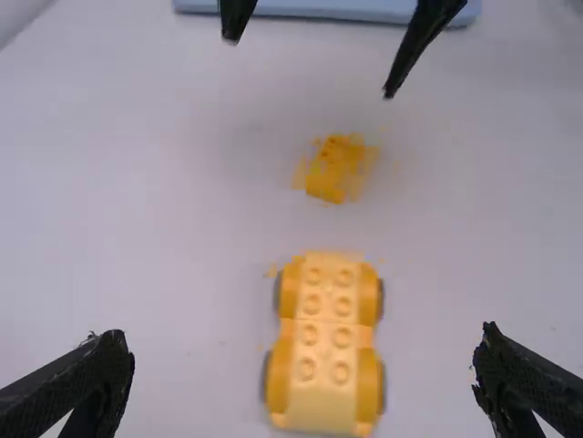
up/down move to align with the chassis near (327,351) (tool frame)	Down by 5.7 centimetres
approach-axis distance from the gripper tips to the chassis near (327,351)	5.5 centimetres
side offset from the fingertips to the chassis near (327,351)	Right by 1.3 centimetres
